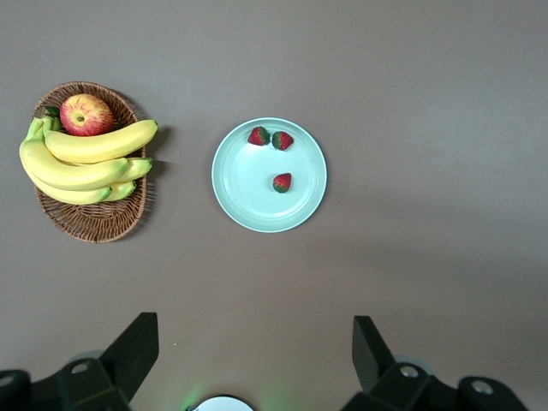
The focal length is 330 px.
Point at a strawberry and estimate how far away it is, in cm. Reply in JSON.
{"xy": [282, 181], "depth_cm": 56.1}
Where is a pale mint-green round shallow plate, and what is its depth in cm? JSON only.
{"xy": [244, 170], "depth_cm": 59.4}
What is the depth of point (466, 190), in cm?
58.6
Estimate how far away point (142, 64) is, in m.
0.566
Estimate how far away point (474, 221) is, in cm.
59.7
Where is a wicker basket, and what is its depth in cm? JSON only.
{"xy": [105, 222], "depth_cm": 61.8}
